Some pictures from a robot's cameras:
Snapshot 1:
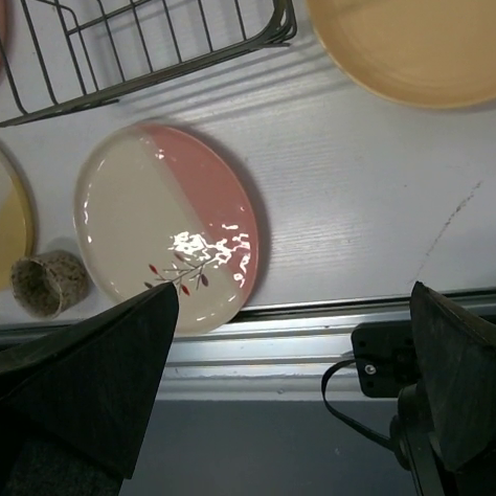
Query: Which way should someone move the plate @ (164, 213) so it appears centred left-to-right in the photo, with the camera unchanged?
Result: Right.
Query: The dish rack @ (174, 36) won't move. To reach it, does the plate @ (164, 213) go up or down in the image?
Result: Up.
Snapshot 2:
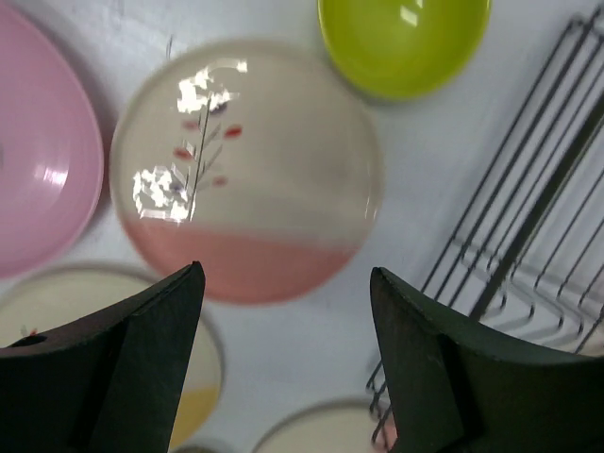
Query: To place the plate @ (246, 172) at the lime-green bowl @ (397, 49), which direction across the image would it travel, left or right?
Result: Right.
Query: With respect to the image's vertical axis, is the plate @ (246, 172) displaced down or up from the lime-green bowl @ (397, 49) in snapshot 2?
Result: Down.
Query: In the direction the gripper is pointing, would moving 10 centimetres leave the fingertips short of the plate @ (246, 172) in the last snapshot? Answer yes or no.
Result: Yes.
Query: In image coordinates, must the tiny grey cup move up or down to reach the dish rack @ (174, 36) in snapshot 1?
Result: Up.
